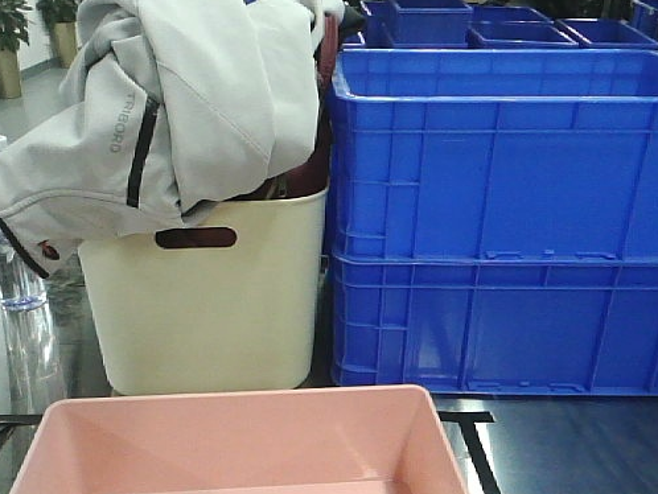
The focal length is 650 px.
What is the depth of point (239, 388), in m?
0.700
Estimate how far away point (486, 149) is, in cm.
60.3
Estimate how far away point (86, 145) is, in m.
0.486
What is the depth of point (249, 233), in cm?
61.8
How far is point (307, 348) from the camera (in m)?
0.701
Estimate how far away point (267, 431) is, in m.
0.570
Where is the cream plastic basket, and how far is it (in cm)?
(243, 317), 66.3 cm
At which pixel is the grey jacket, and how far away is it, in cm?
(181, 95), 48.4 cm
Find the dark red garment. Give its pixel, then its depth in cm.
(312, 178), 64.1 cm
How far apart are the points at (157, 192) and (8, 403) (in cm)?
36.5
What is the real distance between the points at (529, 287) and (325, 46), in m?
0.322
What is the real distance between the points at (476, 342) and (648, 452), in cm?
19.4
